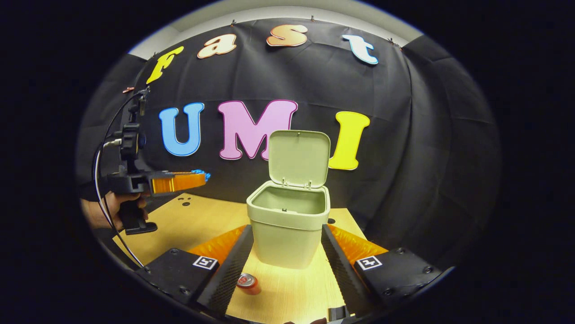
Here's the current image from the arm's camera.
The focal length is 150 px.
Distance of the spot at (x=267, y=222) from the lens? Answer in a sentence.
That's 30.3 cm.
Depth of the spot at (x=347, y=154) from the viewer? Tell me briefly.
About 61.6 cm.
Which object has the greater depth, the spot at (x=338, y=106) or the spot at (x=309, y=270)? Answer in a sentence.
It would be the spot at (x=338, y=106).
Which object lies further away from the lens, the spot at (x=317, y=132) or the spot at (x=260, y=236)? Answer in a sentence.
The spot at (x=317, y=132) is further.
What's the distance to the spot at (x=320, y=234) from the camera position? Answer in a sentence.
I'd estimate 29.4 cm.
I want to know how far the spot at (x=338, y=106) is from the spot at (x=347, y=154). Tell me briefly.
Around 24.5 cm.
